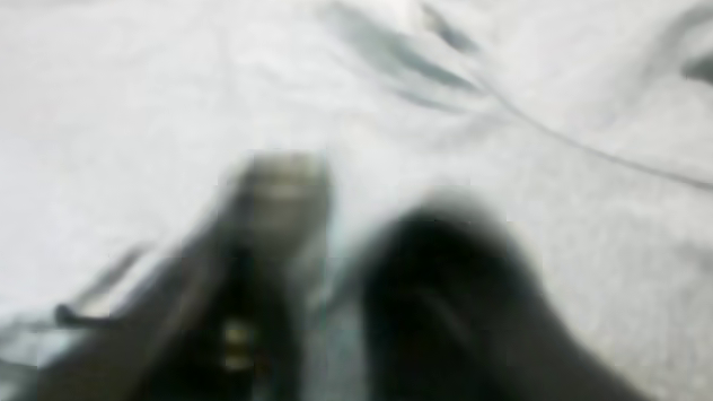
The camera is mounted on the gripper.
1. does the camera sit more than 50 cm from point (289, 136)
no
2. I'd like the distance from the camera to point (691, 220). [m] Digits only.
0.225
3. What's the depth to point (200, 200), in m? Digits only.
0.299
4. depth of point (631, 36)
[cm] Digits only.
26.7
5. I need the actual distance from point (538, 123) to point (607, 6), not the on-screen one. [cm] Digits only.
6.4
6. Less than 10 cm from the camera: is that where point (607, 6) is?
no
